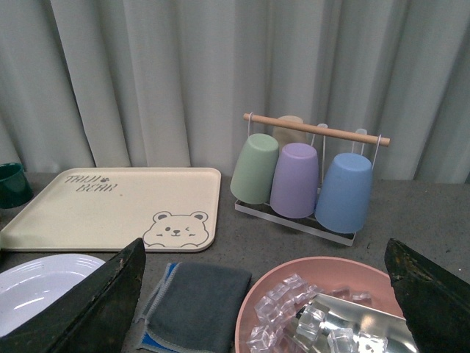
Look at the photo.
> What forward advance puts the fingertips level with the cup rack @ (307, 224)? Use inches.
~13.2in.
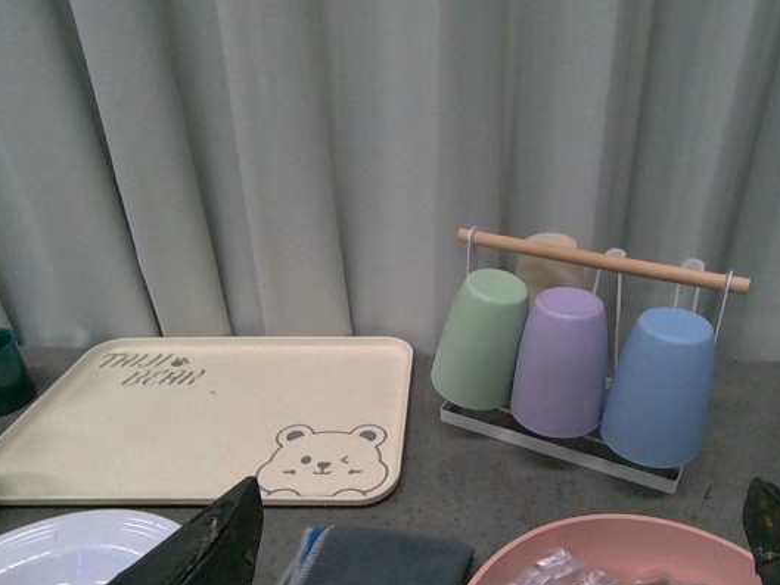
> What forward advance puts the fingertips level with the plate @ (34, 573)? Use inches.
~8.0in.
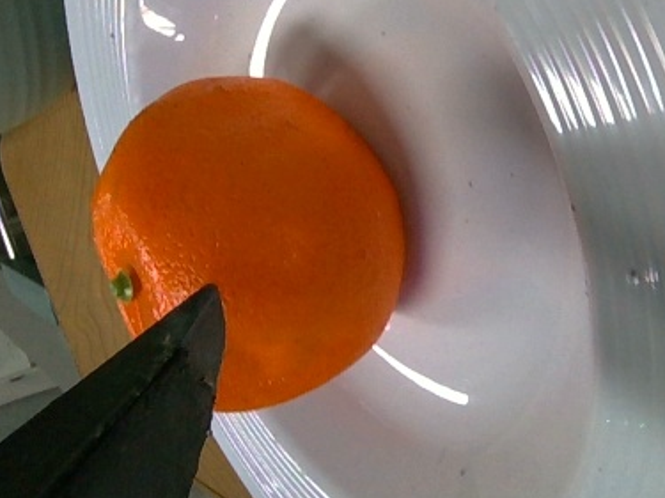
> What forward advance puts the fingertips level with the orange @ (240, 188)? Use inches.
~1.5in.
